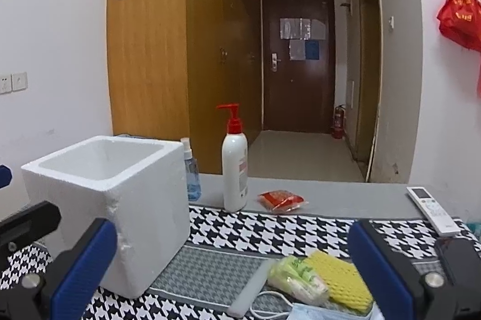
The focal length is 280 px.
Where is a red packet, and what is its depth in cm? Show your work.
Position in the image: (282, 201)
Edges: (259, 201), (304, 201)
Apparent span = 304 - 259 = 45 px
True span ≈ 8.8 cm
Depth = focal length × true span / apparent span = 280 × 8.8 / 45 = 54.8 cm
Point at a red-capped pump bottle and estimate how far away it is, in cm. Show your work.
Position in the image: (234, 163)
Edges: (231, 104), (238, 210)
Apparent span = √((238 - 231)² + (210 - 104)²) = 106 px
True span ≈ 19.9 cm
Depth = focal length × true span / apparent span = 280 × 19.9 / 106 = 52.6 cm
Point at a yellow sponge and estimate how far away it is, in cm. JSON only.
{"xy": [342, 279], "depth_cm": 30.3}
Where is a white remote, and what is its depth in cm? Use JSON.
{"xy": [433, 210], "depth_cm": 42.2}
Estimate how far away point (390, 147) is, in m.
1.64
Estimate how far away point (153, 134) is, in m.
1.72
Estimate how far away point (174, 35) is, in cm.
150.6
